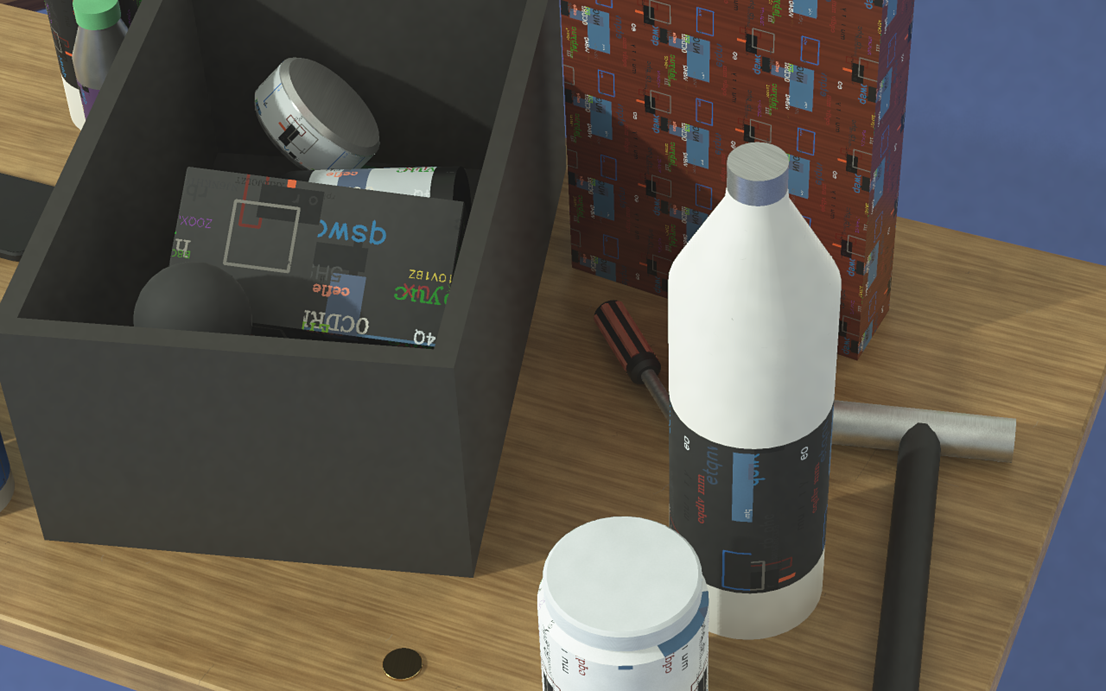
How far from the camera would you say the coin @ <402, 664> is in feet? Roughly is fine. Tell me briefly. Answer: The coin @ <402, 664> is at a depth of 4 feet.
Need depth of the surface at <2, 155> from the camera. I need it in feet. Roughly is fine. Tell me briefly. Answer: Looking through the camera, the surface at <2, 155> is about 5 feet away.
Estimate how far the surface at <2, 155> lies from the surface at <660, 513> in the physical scene. I need it in feet. Roughly is fine. Tell me briefly. Answer: The distance from the surface at <660, 513> to the surface at <2, 155> is 2 feet.
How far away does the bottle @ <753, 400> sit from the point where this was shot in feet? Roughly is fine. Tell me briefly. Answer: In this image, the depth of the bottle @ <753, 400> is roughly 4 feet.
From the camera's point of view, is the hammer @ <914, 512> more than 8 feet away? Answer: Nope.
